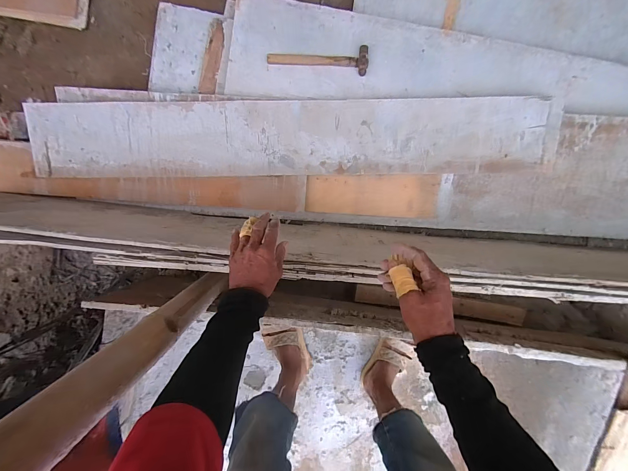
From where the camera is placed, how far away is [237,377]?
14.56 inches

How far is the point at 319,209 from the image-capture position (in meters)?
0.912

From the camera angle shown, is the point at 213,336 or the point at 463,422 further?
the point at 213,336

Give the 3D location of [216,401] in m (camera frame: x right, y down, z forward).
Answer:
(-0.117, 0.199, 0.341)

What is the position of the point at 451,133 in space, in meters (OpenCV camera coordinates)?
(0.389, -0.289, 0.805)

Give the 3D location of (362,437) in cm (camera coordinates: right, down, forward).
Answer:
(16.6, 69.6, 97.9)

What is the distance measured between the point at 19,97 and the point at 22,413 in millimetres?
1184

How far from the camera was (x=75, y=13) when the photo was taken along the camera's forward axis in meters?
0.897

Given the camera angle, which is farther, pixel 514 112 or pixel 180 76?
pixel 180 76

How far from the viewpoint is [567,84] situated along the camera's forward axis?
0.870 m

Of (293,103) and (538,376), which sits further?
(538,376)

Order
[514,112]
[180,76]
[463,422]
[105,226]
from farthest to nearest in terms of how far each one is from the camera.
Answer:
[180,76]
[514,112]
[105,226]
[463,422]

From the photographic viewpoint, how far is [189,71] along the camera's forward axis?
885 mm

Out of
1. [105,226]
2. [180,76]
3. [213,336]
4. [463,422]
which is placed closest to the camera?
[463,422]

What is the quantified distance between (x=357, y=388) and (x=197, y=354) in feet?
2.456

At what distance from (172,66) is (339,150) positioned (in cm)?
58.8

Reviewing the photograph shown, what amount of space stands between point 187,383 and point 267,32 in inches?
35.59

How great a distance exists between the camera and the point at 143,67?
91.1cm

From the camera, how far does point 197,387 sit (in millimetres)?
344

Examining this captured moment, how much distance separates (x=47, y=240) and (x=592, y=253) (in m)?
1.561

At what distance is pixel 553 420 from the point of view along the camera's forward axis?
96.6cm

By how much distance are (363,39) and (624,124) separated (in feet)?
2.626

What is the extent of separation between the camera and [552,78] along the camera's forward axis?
856 millimetres
